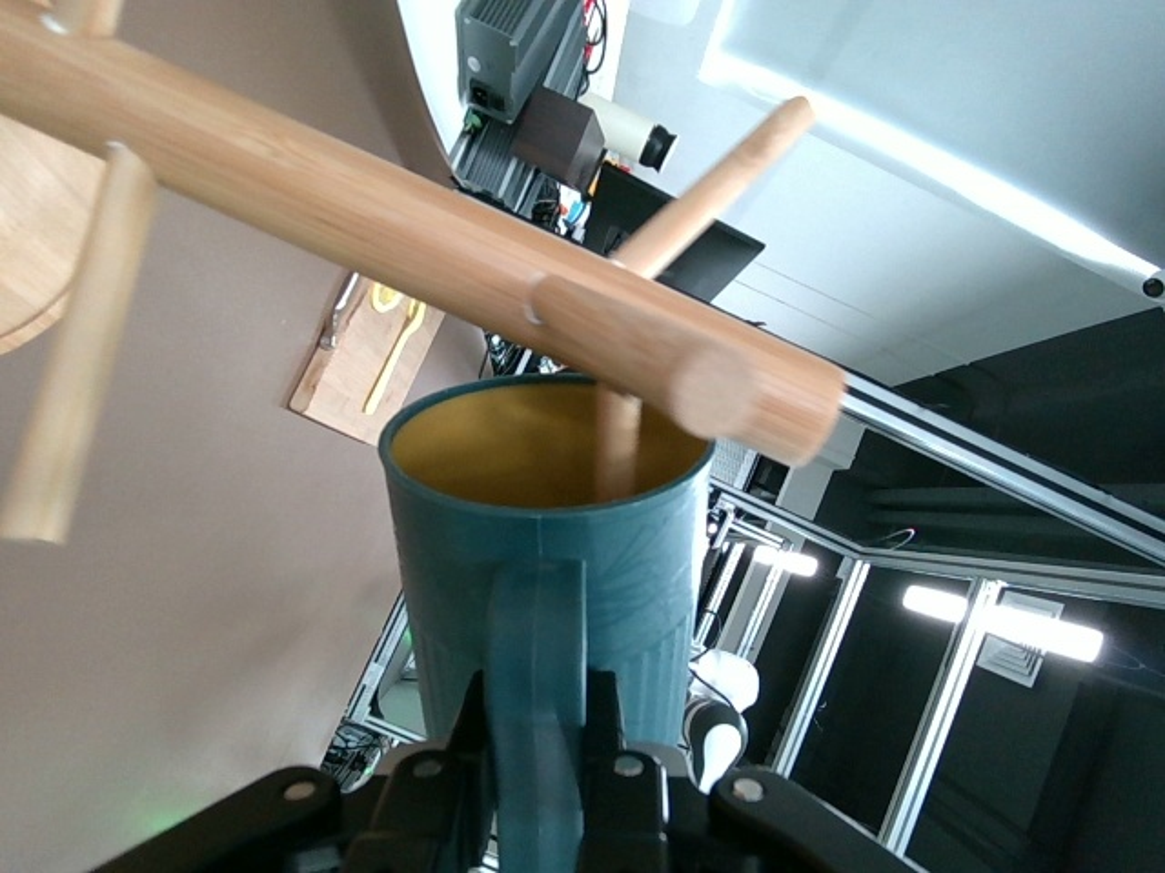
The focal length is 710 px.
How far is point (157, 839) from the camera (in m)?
0.10
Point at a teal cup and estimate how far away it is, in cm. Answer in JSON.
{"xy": [536, 582], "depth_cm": 12.5}
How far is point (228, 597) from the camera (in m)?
0.69
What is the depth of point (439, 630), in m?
0.15
